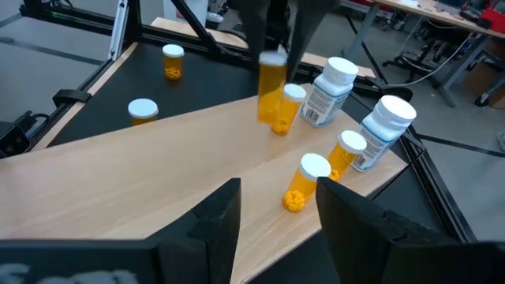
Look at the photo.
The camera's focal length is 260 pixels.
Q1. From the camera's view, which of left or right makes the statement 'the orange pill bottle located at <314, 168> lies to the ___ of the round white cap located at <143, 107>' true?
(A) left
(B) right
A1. (B)

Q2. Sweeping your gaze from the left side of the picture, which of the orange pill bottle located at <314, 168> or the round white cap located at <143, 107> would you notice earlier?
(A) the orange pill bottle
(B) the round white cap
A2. (B)

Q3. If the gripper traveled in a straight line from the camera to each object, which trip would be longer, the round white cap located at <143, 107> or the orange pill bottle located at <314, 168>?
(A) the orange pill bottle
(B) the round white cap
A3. (B)

